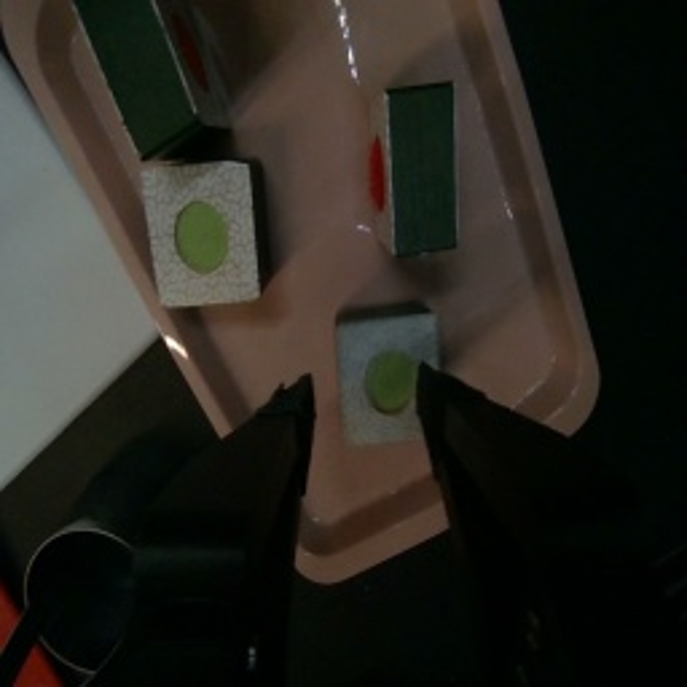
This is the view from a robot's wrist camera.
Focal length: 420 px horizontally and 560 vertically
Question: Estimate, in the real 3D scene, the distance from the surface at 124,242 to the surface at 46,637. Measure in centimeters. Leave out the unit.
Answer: 12.1

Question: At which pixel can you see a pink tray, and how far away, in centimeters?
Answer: 530,283, 17.7 cm

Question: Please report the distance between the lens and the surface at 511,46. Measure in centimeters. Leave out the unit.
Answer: 14.6

